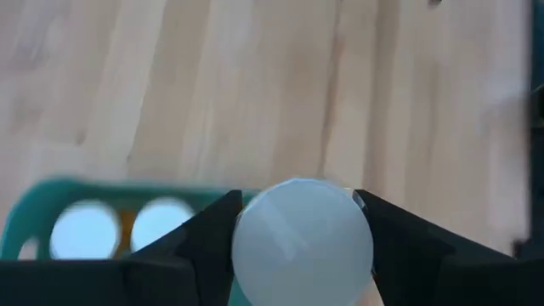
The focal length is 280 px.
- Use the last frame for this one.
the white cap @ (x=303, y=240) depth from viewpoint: 3.4 inches.
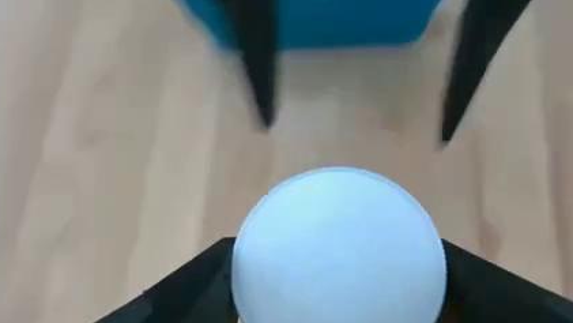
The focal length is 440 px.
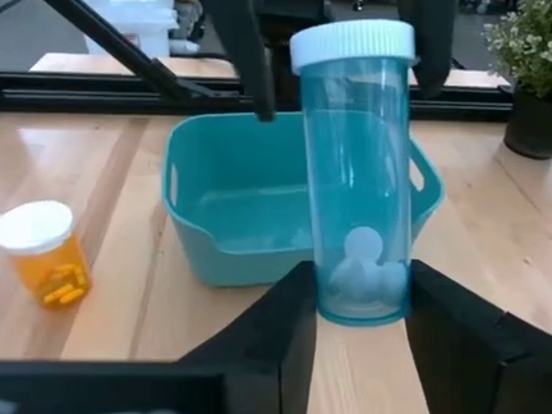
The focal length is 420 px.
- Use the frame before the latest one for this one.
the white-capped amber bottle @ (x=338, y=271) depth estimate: 3.6 inches.
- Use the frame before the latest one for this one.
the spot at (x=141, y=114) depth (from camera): 13.8 inches.
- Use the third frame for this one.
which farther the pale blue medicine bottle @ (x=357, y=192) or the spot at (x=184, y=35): The spot at (x=184, y=35).
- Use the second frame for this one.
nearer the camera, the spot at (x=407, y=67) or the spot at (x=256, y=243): The spot at (x=256, y=243).
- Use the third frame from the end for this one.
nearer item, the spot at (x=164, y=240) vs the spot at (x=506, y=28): The spot at (x=164, y=240).
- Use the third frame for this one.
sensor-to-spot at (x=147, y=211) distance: 15.3 inches.
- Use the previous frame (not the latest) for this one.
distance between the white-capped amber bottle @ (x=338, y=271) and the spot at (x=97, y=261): 10.6 inches.
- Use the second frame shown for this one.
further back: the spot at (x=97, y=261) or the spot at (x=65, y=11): The spot at (x=65, y=11).
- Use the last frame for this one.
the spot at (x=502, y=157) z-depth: 18.9 inches.
